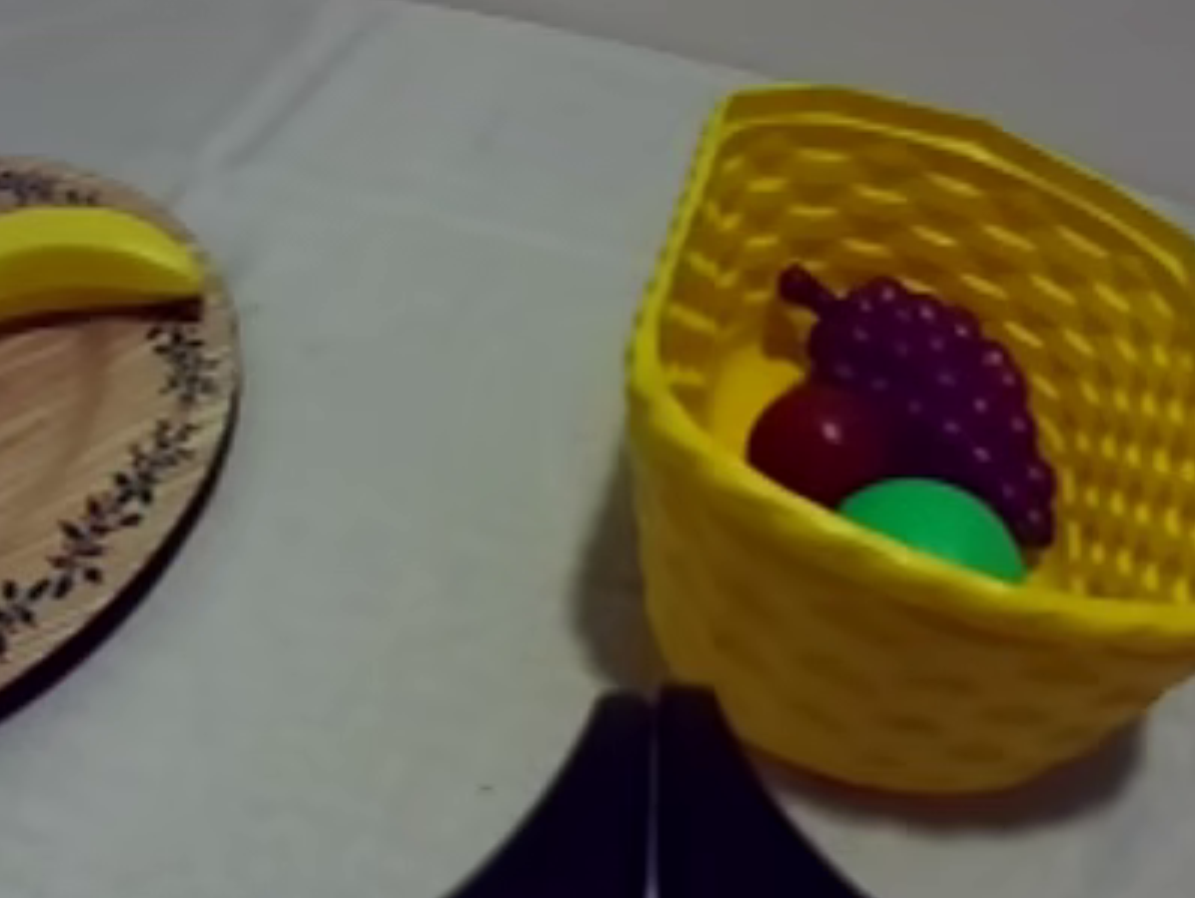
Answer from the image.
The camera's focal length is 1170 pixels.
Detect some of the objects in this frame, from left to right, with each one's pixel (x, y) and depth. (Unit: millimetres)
- yellow fruit: [749, 382], 409 mm
- dark red fruit: [821, 442], 357 mm
- green fruit: [935, 518], 316 mm
- purple grape bunch: [956, 397], 378 mm

